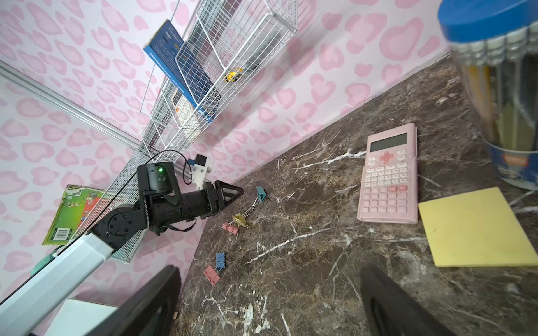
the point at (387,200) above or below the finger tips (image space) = above
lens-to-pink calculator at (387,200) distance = 289 millimeters
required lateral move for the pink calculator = right
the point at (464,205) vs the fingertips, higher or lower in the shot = higher
